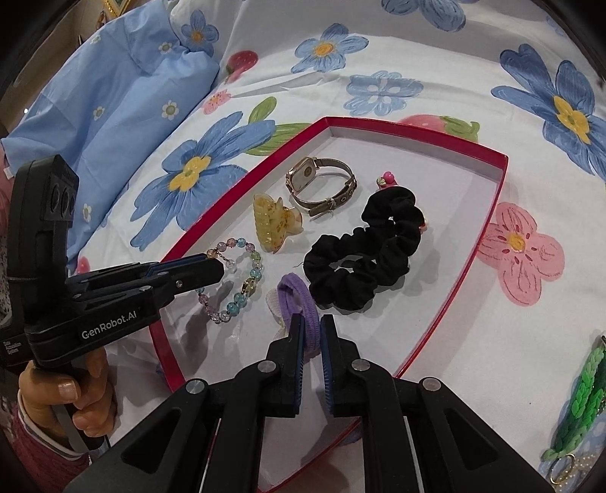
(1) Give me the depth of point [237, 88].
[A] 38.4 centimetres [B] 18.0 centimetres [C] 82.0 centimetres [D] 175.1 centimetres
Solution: A
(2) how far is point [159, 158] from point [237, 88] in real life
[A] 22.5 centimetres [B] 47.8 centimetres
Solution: A
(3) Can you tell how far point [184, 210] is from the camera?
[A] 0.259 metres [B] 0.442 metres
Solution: A
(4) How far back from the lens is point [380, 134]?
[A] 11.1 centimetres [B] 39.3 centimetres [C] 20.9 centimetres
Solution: C
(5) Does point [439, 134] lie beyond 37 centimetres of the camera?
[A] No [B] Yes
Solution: A
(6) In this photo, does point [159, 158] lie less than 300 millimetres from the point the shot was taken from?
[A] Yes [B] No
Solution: B
